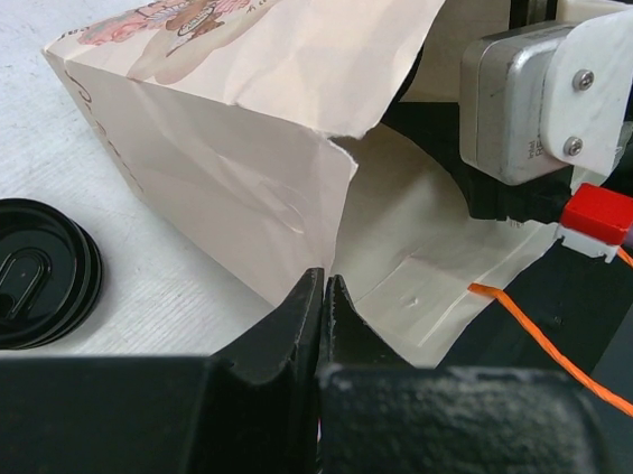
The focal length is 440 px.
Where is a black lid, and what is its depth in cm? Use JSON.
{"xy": [42, 260], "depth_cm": 27.5}
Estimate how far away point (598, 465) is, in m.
0.03
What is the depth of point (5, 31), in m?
0.35
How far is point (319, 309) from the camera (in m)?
0.11
